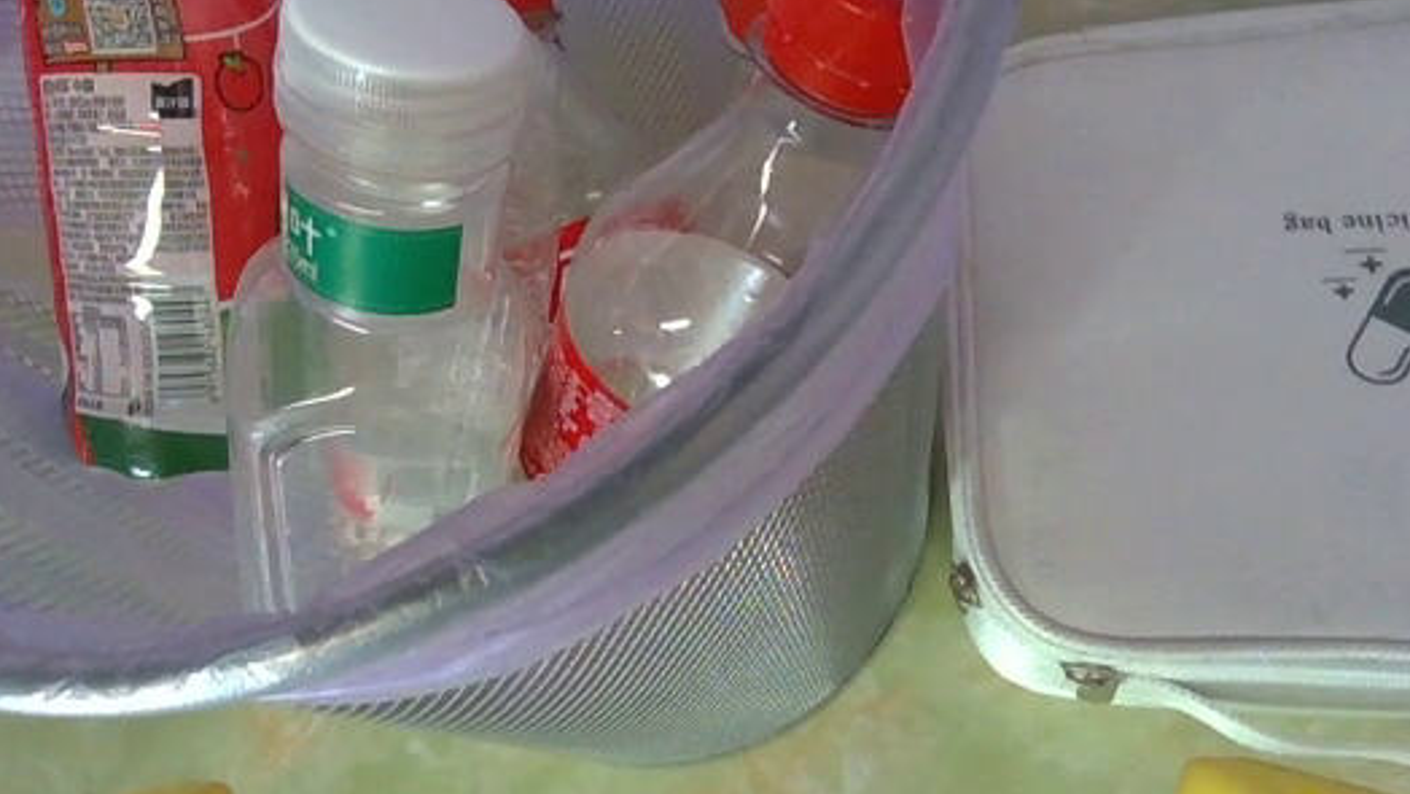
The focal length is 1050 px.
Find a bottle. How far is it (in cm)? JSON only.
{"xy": [383, 340], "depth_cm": 19.5}
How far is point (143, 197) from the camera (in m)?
0.239
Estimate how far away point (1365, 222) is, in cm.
31.6
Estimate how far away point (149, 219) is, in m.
0.241
